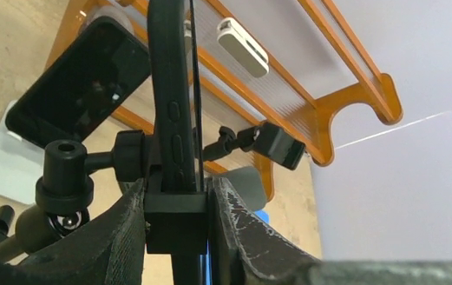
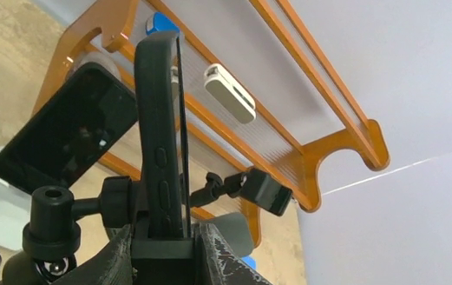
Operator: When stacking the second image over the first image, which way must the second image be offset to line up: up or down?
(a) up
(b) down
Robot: a
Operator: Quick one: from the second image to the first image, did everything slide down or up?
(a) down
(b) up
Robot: b
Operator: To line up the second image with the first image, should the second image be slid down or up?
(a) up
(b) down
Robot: a
